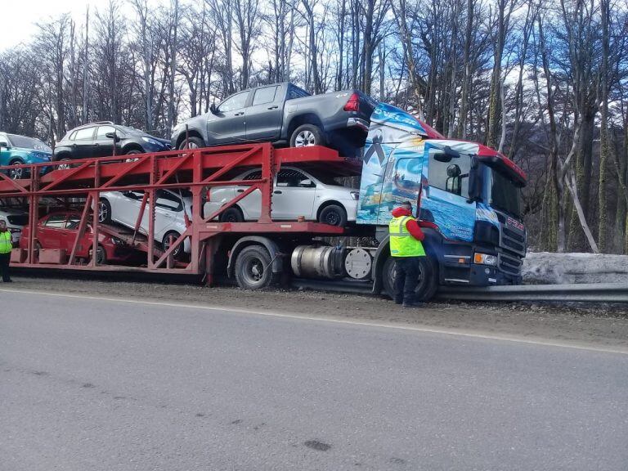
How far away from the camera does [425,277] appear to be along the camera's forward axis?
9898mm

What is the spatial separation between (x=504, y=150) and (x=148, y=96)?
19198mm

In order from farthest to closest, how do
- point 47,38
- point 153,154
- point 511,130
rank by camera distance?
1. point 47,38
2. point 511,130
3. point 153,154

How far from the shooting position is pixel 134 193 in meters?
14.1

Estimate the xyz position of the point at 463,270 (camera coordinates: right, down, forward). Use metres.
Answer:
(2.56, 0.60, 9.48)

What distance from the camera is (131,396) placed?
450 cm

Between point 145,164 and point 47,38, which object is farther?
point 47,38

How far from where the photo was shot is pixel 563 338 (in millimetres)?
6953

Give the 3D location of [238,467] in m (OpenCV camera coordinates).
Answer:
(-0.45, 1.37, 3.26)

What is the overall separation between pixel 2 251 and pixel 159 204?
179 inches

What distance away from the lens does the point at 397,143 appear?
10164 millimetres

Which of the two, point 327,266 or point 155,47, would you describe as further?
point 155,47

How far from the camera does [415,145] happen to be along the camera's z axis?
32.6 feet

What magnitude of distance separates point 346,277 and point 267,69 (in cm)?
1888

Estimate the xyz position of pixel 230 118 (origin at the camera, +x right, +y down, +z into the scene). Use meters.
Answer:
(-1.90, -2.66, 12.49)

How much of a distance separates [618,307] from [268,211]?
6680 millimetres

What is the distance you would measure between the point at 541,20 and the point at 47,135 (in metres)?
32.0

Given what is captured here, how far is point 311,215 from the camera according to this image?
11352mm

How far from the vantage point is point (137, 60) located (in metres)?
32.2

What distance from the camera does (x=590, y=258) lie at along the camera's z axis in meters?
12.3

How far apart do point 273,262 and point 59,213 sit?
774 cm

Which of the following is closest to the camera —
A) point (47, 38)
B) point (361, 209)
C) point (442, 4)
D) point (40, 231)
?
point (361, 209)

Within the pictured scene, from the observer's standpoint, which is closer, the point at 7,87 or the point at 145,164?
the point at 145,164
